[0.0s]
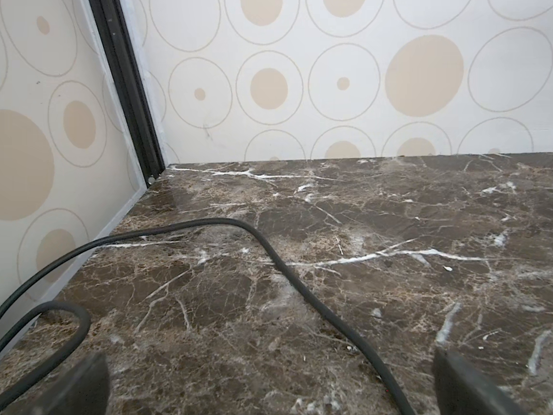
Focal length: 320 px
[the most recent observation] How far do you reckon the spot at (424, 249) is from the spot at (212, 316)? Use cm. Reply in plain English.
~20.5cm
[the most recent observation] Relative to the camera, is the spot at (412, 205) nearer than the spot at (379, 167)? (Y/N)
Y
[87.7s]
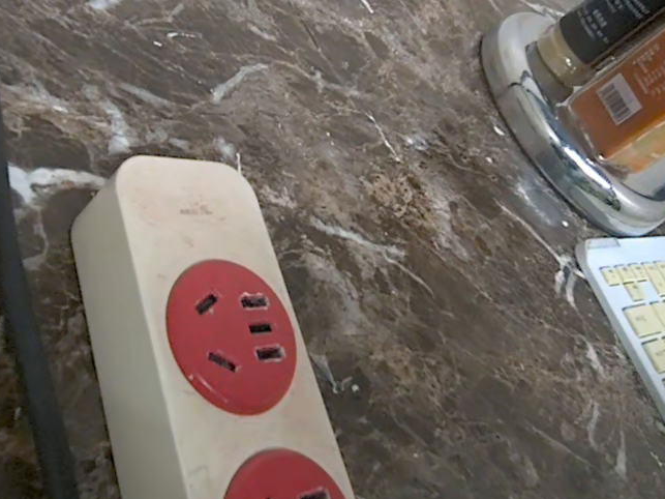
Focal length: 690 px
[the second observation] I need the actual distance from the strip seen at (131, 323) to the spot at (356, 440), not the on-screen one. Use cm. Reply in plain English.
Roughly 9.1cm in a straight line.
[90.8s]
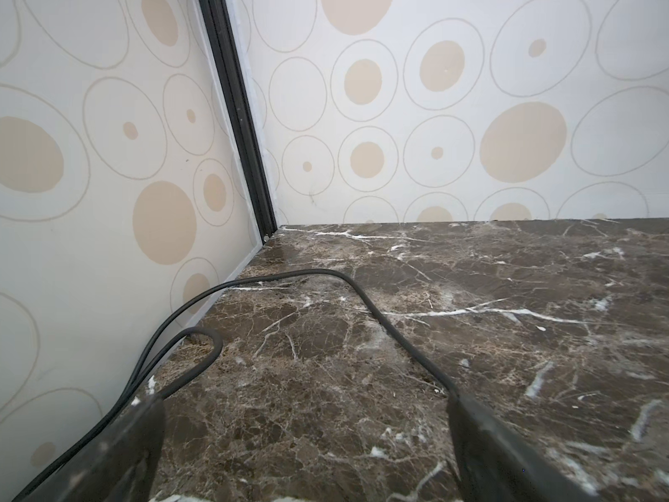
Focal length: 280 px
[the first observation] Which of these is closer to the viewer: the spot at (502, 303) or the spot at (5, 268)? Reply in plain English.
the spot at (502, 303)
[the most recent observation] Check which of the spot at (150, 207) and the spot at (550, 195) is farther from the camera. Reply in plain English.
The spot at (550, 195) lies farther out.
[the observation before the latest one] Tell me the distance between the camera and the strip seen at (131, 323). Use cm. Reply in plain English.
Depth: 15.9cm.
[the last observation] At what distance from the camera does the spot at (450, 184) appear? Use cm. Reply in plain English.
Approximately 49.0cm.
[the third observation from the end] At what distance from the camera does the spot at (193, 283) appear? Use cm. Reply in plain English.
Somewhere near 30.7cm.
